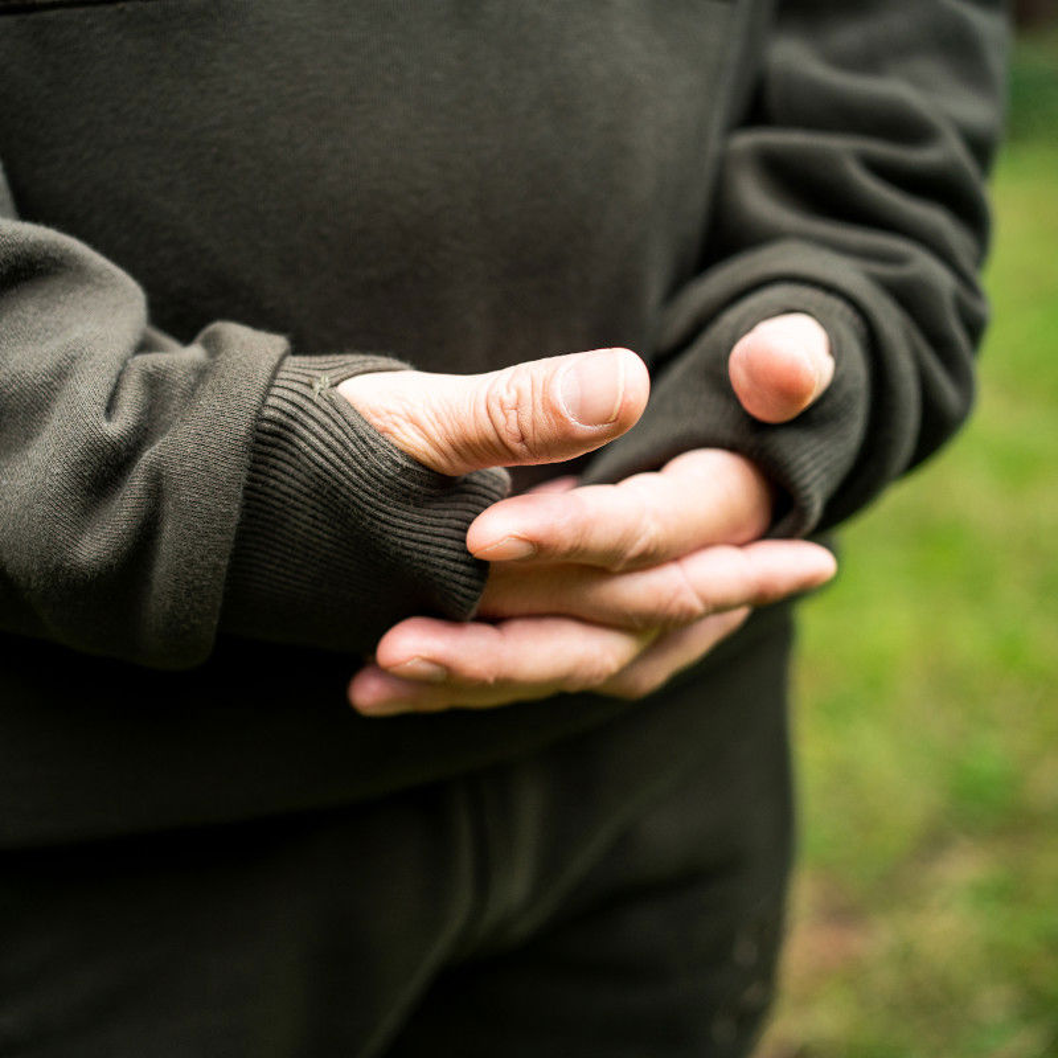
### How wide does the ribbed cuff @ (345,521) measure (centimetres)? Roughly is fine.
about 7 cm

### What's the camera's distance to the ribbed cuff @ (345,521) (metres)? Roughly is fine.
about 0.38 m

